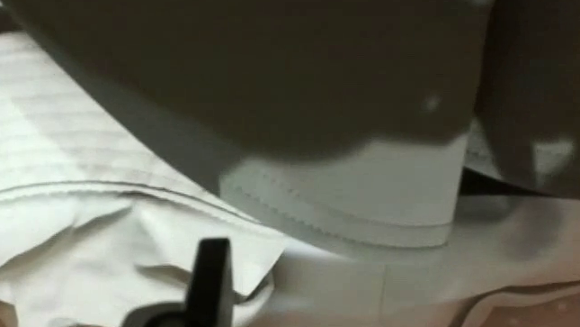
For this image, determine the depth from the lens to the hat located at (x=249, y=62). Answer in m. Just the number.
0.19
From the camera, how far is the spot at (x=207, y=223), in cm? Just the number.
26
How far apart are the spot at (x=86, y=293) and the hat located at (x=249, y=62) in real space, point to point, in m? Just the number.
0.12
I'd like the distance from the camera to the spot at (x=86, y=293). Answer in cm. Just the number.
26
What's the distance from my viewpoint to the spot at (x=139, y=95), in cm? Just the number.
19
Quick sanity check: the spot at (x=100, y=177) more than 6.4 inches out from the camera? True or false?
true
